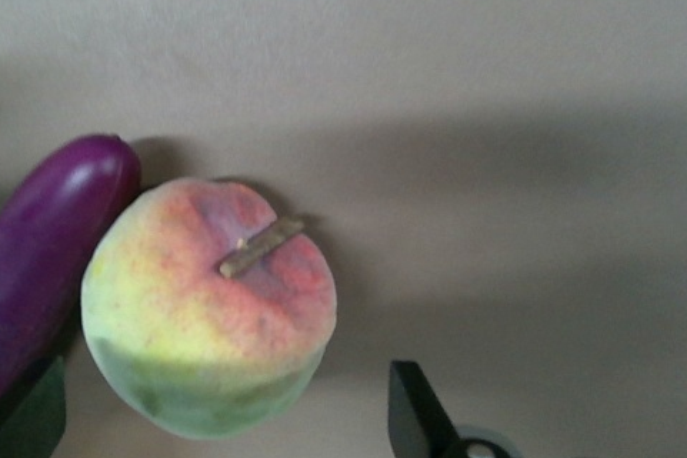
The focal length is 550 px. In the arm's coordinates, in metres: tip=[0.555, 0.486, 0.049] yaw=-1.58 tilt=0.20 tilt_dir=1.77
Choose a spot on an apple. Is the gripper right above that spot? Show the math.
Apple: pixel (209, 351)
Where the gripper would land: (231, 372)
Offset right in the picture ≈ -0.001 m
Offset up in the picture ≈ 0.016 m
Picture right, in the arm's axes = (cos(yaw), sin(yaw)) = (cos(-1.58), sin(-1.58)) = (-0.009, -1.000)
Picture up, in the arm's axes = (-sin(yaw), cos(yaw)) = (1.000, -0.009)
Move = offset right × picture right + offset up × picture up = -0.001 × (-0.009, -1.000) + 0.016 × (1.000, -0.009) = (0.016, 0.001) m
Target = tip + move = (0.555, 0.486) + (0.016, 0.001) = (0.571, 0.487) m
Length of the move = √(0.016² + 0.001²) = 0.016 m
Lined up (within 0.02 m)? 0.016 < 0.02, so yes
